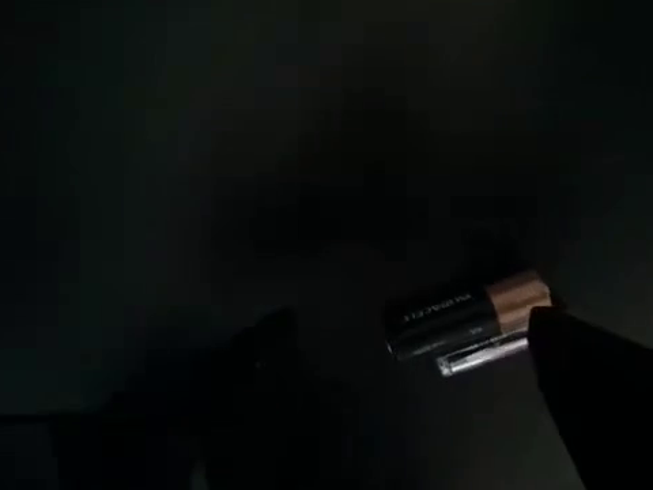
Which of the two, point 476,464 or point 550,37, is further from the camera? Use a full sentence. From the camera's viewpoint, the farther of point 476,464 and point 550,37 is point 476,464.
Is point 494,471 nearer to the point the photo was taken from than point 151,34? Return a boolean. false
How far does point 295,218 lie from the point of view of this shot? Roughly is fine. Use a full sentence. Point 295,218 sits 14 cm from the camera.
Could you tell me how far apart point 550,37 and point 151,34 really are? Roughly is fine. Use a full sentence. Point 151,34 lies at a distance from point 550,37 of about 11 cm.
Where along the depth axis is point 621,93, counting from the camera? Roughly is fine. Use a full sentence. The estimated depth of point 621,93 from the camera is 12 cm.
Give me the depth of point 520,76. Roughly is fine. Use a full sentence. In camera coordinates, point 520,76 has a depth of 12 cm.
